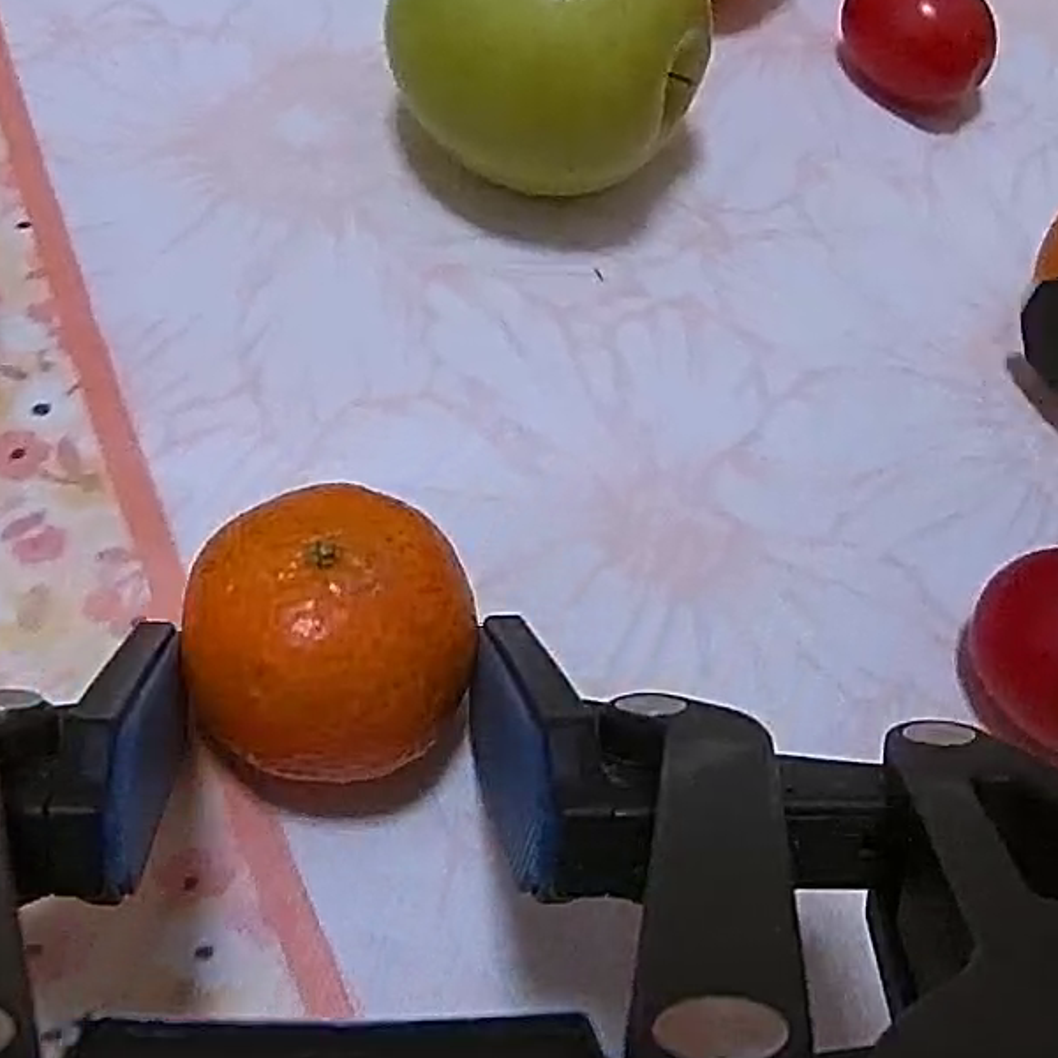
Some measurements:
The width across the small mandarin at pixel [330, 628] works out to 3.3 cm.
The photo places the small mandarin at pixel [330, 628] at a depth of 13.9 cm.
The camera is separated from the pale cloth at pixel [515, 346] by 21.0 cm.
